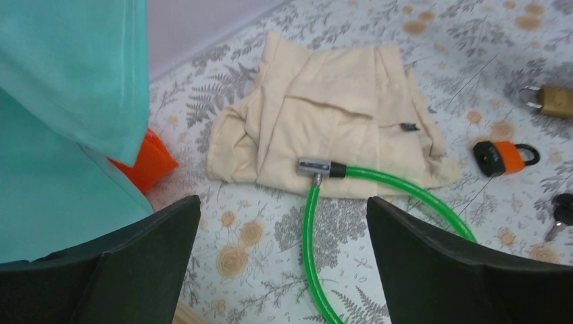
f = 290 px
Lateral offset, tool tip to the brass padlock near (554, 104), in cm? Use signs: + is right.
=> 36.2
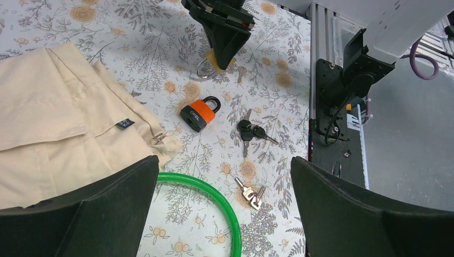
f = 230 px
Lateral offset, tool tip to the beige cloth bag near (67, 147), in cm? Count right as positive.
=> -18.8
